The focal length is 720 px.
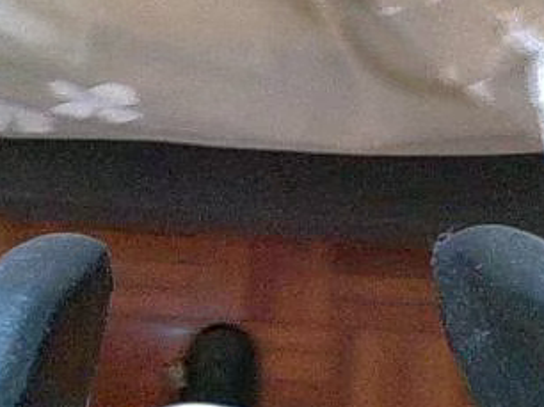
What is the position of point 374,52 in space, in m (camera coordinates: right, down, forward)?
(0.037, -0.055, 0.259)

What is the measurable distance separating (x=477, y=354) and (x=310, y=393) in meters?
0.650

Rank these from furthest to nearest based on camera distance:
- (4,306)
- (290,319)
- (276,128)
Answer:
(290,319)
(276,128)
(4,306)

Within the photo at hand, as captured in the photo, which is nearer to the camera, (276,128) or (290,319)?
(276,128)

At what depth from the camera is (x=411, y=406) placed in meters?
0.721

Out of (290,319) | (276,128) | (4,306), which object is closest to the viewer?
(4,306)

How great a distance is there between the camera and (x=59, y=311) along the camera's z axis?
7.4 cm

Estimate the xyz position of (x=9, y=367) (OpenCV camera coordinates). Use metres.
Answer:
(-0.024, 0.015, 0.063)

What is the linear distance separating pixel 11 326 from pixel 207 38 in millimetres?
209

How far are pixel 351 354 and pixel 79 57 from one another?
51.9cm

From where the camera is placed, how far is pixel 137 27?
0.855 ft

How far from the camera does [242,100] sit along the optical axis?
0.294m

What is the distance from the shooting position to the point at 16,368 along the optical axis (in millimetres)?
63

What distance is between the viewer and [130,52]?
0.885ft

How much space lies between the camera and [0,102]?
0.987 ft

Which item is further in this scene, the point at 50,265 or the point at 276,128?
the point at 276,128

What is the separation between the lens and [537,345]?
0.242ft

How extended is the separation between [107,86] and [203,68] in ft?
0.136

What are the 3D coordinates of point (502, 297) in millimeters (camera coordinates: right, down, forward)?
(27, 11, 82)

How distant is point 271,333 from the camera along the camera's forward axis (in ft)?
2.348

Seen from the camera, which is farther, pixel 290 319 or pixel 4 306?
pixel 290 319

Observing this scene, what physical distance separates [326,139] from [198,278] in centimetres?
42.0

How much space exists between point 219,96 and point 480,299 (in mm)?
217
